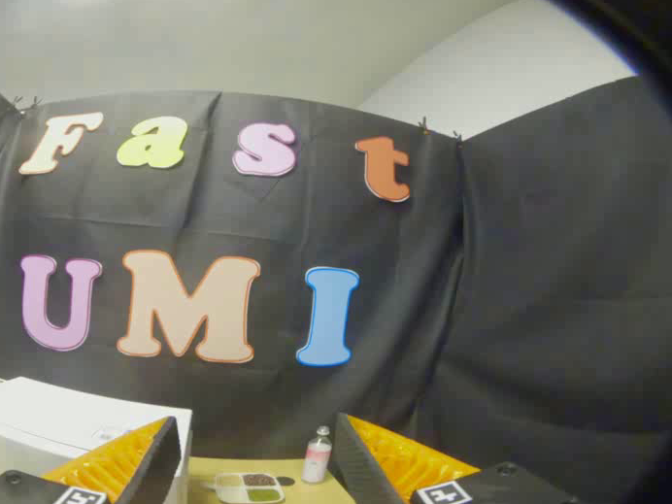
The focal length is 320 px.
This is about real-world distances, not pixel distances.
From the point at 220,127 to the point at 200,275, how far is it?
547 mm

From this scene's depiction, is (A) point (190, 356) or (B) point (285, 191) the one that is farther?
(B) point (285, 191)

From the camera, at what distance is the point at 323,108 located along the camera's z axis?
1.028m

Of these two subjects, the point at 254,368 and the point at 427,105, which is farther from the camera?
the point at 427,105

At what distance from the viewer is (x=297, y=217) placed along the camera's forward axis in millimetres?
886

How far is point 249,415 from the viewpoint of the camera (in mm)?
720

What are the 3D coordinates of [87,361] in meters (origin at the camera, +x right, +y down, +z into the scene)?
(-0.649, 0.326, 0.585)

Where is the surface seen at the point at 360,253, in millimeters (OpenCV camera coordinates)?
(75, 6, 931)

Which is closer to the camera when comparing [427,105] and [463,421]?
[463,421]

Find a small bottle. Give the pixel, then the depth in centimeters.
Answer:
(319,457), 62.3 centimeters

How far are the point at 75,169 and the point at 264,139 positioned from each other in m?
0.619

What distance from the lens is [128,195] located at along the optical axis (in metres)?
0.736

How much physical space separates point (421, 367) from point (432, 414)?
0.626 ft

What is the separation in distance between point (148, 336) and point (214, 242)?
0.341m

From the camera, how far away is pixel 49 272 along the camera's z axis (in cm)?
59.0

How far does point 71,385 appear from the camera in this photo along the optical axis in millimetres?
544

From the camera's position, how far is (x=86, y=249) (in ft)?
2.161

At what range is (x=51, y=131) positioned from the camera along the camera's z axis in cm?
66.4

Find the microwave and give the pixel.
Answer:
(51, 444)
